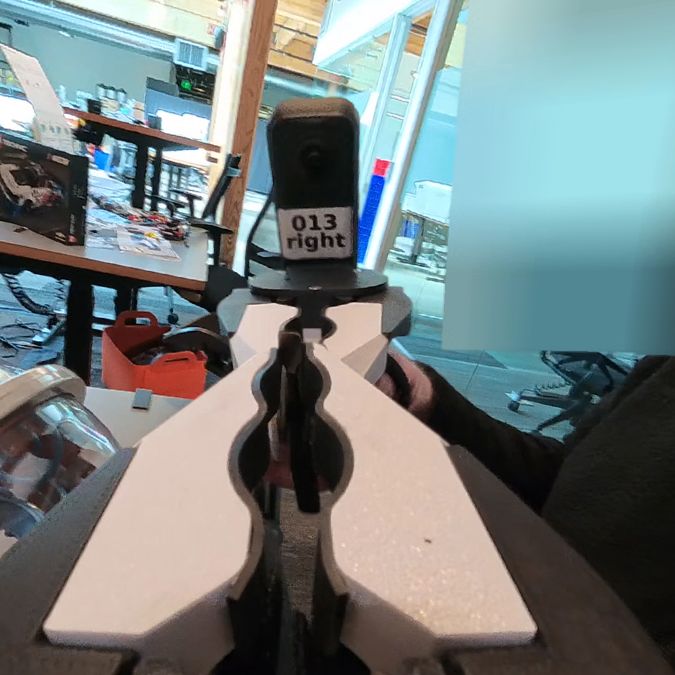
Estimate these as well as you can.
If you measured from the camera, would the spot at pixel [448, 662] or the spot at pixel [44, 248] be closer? The spot at pixel [448, 662] is in front.
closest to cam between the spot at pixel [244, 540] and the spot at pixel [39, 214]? Pretty sure it's the spot at pixel [244, 540].
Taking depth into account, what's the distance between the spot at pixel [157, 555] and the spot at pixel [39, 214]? Looks like 1786 millimetres.
